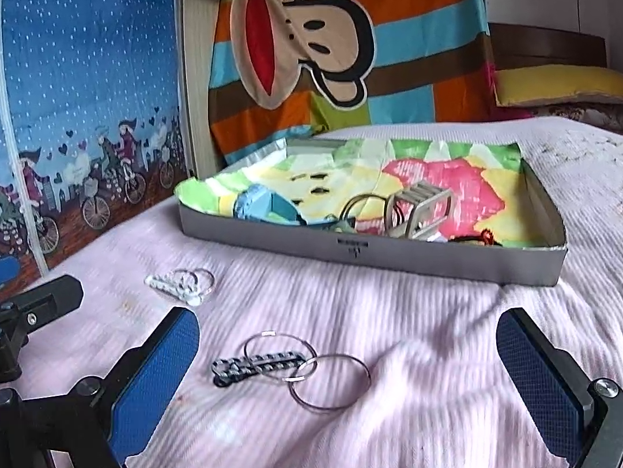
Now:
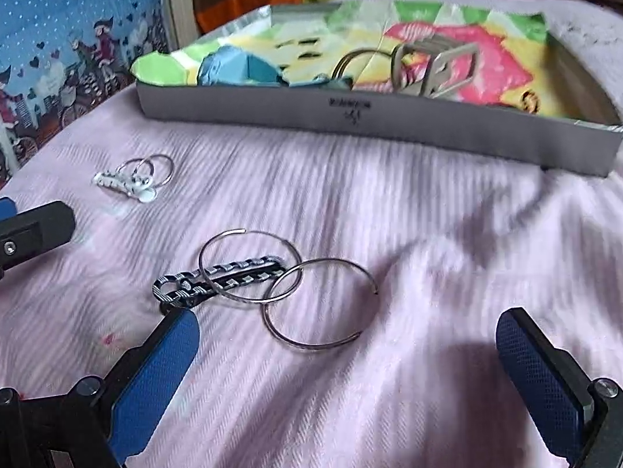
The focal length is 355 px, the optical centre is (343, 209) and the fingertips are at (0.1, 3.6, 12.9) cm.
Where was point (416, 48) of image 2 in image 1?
[403, 198]
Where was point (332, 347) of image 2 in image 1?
[338, 409]
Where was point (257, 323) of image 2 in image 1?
[286, 393]
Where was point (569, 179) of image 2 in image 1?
[519, 292]
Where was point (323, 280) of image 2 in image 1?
[332, 368]
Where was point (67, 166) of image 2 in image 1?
[120, 265]
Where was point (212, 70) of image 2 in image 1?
[246, 205]
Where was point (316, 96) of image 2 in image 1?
[328, 236]
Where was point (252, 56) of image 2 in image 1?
[275, 193]
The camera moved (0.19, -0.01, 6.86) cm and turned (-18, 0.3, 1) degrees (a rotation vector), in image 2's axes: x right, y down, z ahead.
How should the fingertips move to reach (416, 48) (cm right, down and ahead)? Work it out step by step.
Same point in image 1: (403, 198)
Lens distortion: too large to triangulate
Estimated depth ≈ 18.7 cm
Right of the camera ≈ 4.2 cm
Down from the camera ≈ -9.3 cm
Offset = (right, down, depth) - fingertips = (4.2, -9.3, 18.7) - (0.1, 3.6, 12.9) = (4.1, -12.9, 5.8) cm
Between the fingers? no
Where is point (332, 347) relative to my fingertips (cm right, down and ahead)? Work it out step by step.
Same point in image 1: (338, 409)
Lens distortion: too large to triangulate
Estimated depth ≈ 11.7 cm
Right of the camera ≈ -0.4 cm
Down from the camera ≈ 4.8 cm
Offset = (right, down, depth) - fingertips = (-0.4, 4.8, 11.7) - (0.1, 3.6, 12.9) = (-0.5, 1.2, -1.2) cm
Between the fingers? yes
